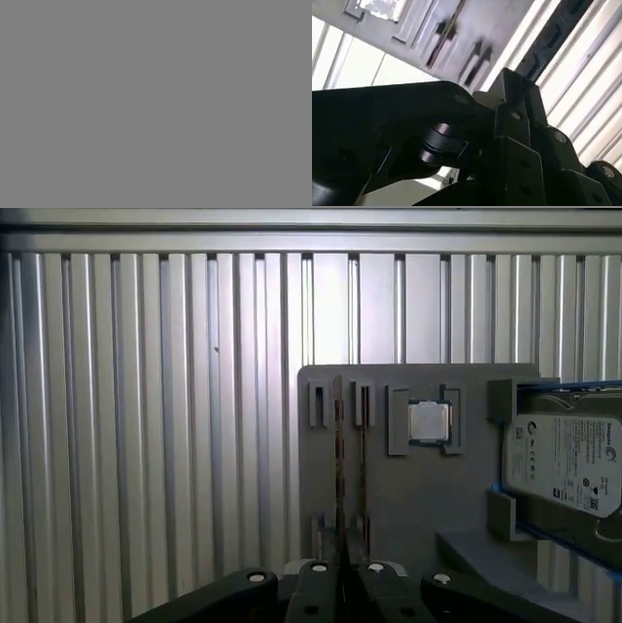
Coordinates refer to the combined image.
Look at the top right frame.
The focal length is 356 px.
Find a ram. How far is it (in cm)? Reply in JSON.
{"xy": [561, 25], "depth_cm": 14.1}
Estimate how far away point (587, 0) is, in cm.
13.4
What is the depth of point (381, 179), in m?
0.09
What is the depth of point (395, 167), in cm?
9.9
